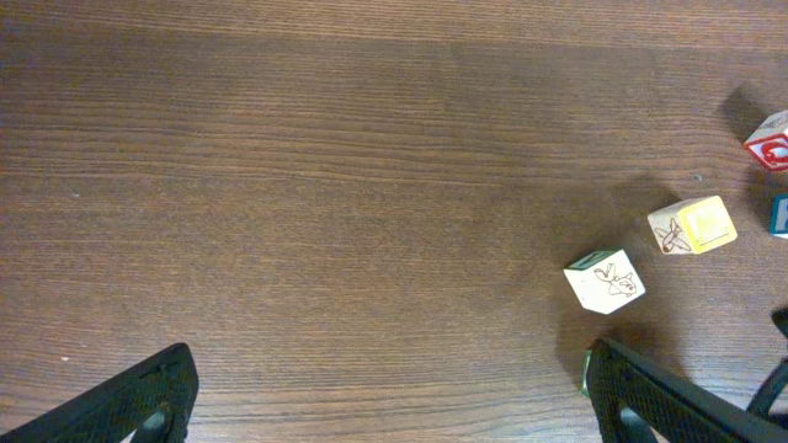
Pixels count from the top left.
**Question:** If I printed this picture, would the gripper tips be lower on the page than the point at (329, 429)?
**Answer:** no

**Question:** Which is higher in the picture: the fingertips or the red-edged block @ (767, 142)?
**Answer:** the red-edged block @ (767, 142)

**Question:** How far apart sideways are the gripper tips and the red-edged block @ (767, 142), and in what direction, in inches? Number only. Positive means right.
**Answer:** +10.2

